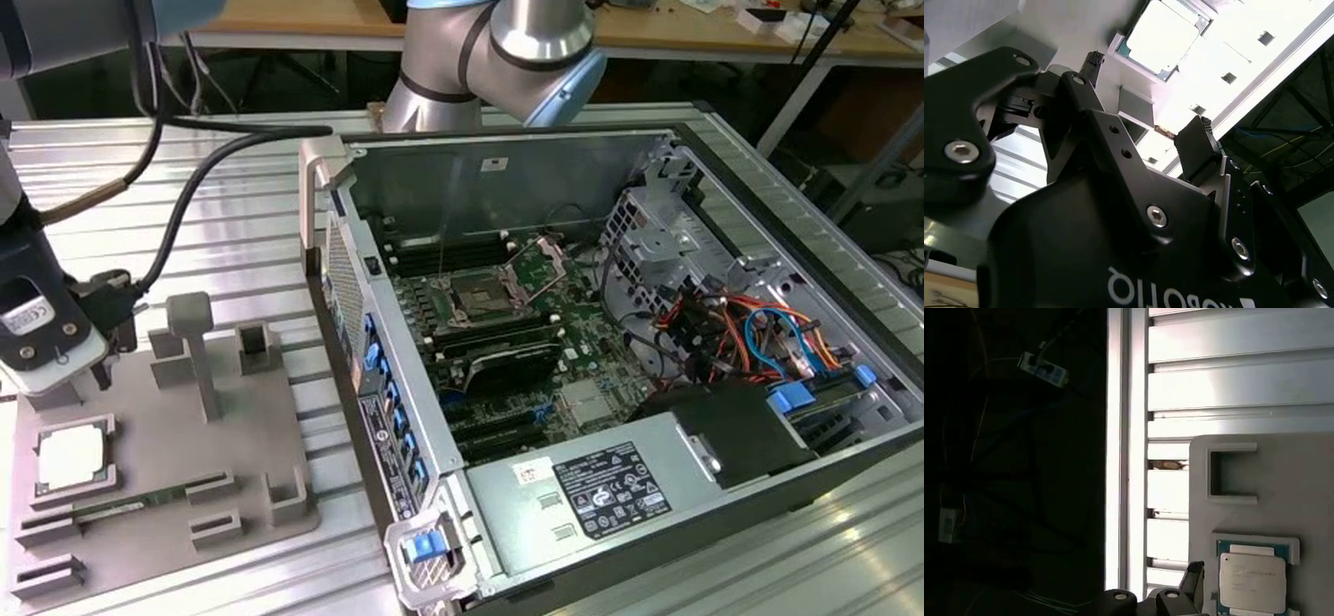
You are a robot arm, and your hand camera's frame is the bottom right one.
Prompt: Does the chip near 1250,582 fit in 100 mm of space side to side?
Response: Yes

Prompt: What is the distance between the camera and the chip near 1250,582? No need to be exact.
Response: 214 mm

